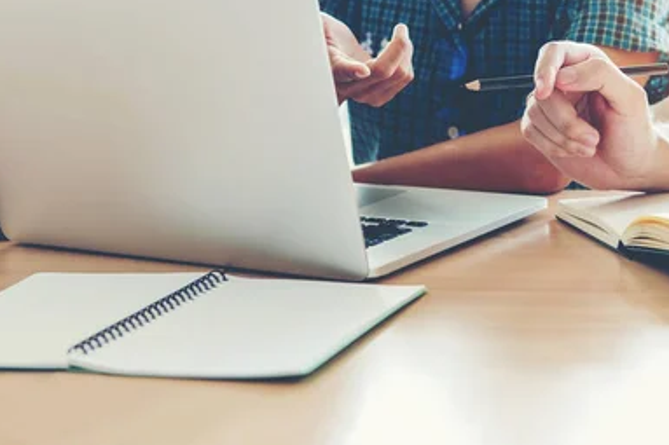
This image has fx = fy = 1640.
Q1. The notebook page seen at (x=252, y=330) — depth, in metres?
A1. 0.993 m

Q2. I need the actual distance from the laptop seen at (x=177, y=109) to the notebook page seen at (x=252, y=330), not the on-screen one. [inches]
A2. 7.2 in

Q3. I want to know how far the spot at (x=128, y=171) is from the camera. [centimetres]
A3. 115.0 cm

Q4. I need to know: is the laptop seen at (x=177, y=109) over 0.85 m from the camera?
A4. Yes

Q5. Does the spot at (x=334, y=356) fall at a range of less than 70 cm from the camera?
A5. No

